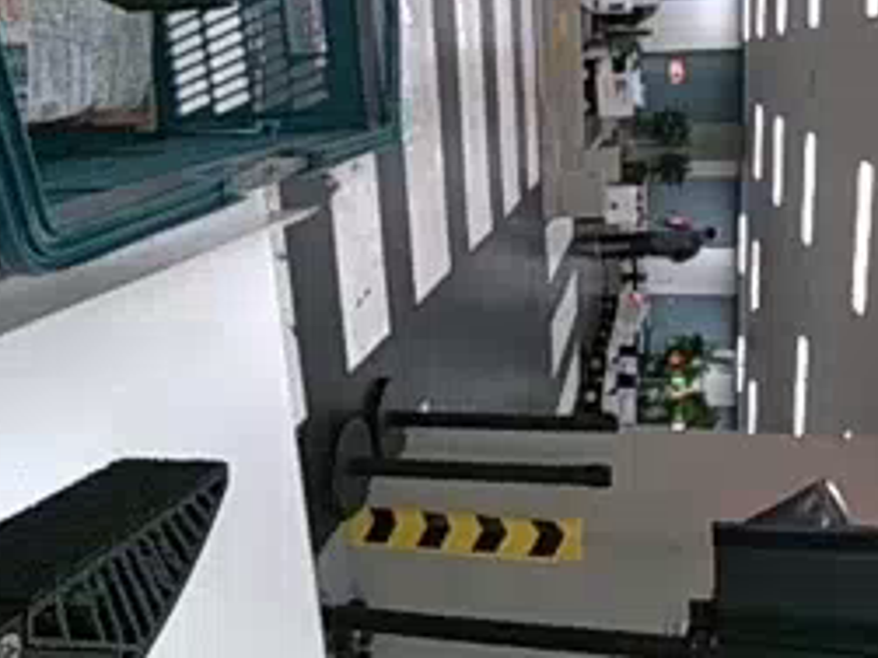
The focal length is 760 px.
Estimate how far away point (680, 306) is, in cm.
1221.8
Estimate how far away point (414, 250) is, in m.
3.272
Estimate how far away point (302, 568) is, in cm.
66.4
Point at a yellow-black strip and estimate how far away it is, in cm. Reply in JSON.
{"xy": [452, 533], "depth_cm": 246.4}
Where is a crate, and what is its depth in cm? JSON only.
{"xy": [278, 64], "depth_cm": 45.7}
